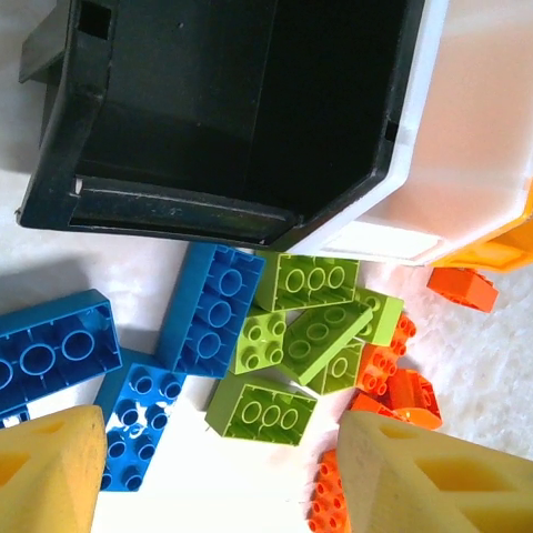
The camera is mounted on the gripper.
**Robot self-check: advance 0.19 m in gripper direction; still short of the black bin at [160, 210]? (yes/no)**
no

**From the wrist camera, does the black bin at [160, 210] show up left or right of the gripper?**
left

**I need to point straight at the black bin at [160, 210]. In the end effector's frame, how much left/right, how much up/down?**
left by 0.023 m, up by 0.021 m

